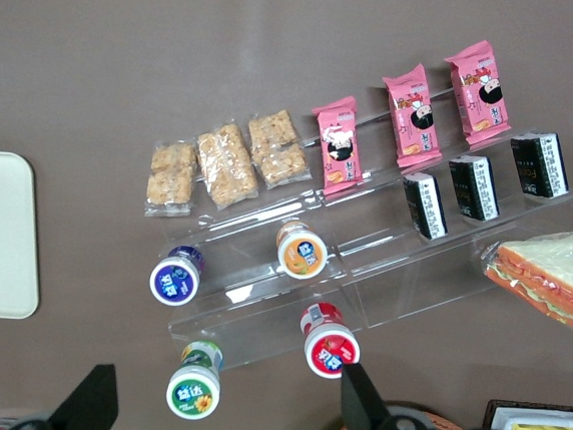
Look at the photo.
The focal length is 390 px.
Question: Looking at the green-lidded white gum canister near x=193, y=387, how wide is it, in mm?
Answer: 49 millimetres

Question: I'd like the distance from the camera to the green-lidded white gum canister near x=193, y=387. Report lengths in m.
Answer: 0.401 metres

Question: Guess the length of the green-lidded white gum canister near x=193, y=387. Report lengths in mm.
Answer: 87 millimetres

